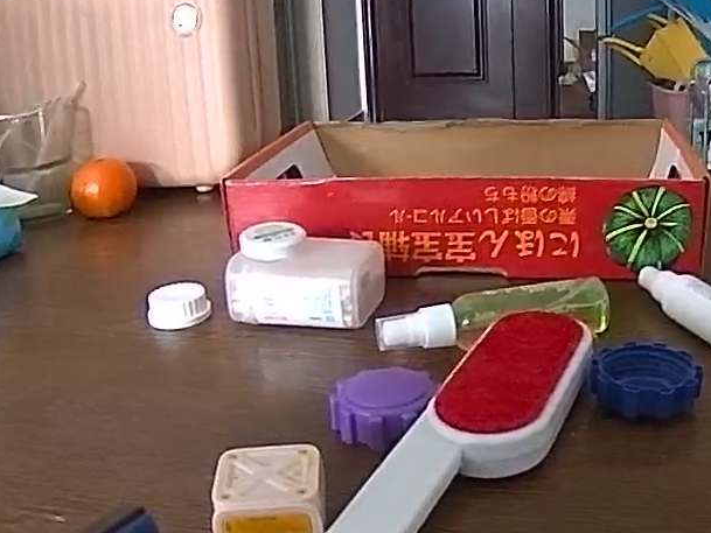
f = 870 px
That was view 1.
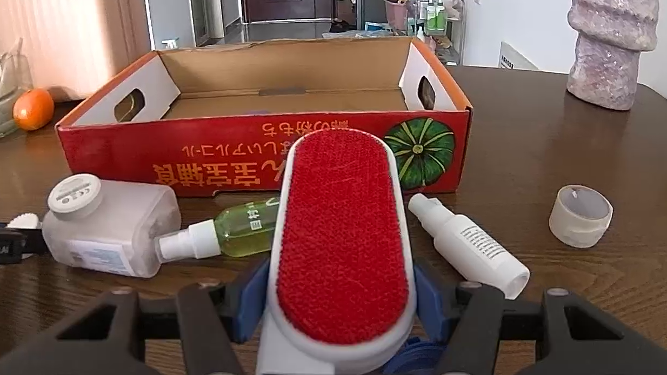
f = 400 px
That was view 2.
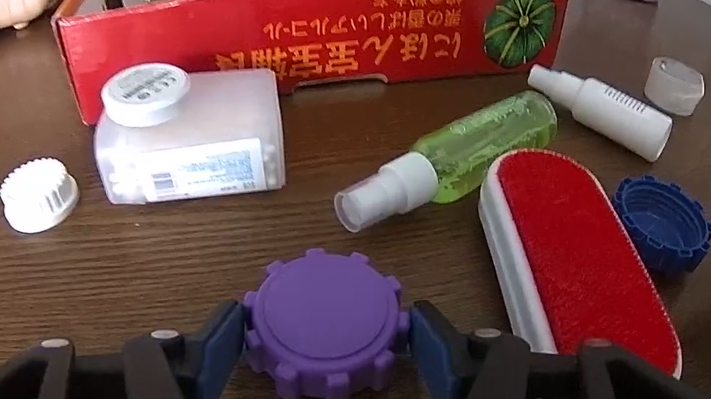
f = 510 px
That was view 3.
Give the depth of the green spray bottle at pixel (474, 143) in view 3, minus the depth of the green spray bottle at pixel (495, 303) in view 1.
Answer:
-25.4 cm
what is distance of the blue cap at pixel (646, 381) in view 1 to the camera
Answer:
about 41.3 cm
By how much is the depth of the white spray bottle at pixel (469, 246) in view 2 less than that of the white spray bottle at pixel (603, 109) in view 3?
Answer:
4.3 cm
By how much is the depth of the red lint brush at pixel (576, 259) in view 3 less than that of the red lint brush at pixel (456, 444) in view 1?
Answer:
18.9 cm
